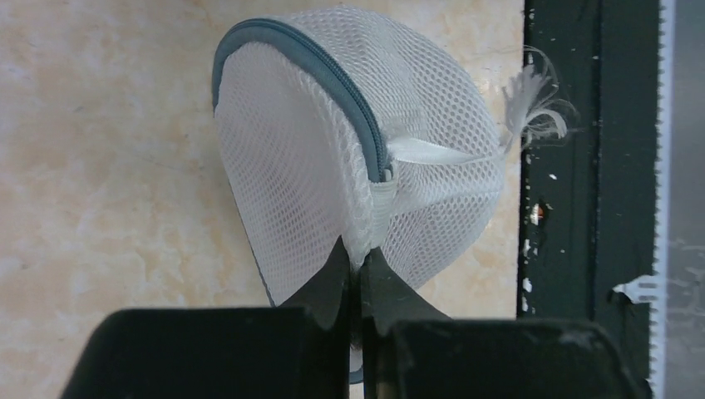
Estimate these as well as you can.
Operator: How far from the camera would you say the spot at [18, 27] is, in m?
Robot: 0.276 meters, roughly.
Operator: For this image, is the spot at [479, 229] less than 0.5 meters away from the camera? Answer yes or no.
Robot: yes
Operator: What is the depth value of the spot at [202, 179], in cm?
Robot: Depth: 28.7 centimeters.
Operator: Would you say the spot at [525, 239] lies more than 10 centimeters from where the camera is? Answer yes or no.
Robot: yes
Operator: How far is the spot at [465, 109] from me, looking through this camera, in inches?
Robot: The spot at [465, 109] sits about 7.3 inches away.
